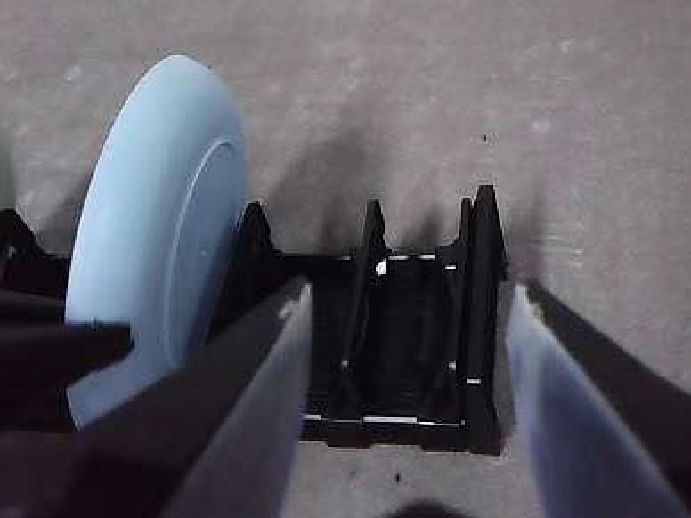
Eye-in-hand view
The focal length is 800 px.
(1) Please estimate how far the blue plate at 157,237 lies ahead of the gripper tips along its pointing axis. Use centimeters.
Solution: The forward distance from the fingertips along the gripper's pointing direction to the blue plate at 157,237 is 18.3 cm.
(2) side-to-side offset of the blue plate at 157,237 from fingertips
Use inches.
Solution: In the left-right direction, the blue plate at 157,237 is displaced from the claw by 4.2 in to the left.
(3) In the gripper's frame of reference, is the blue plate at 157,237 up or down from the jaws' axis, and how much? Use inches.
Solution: The up/down move of the end effector in its own frame that lines it up with the blue plate at 157,237 is 3.4 in down.
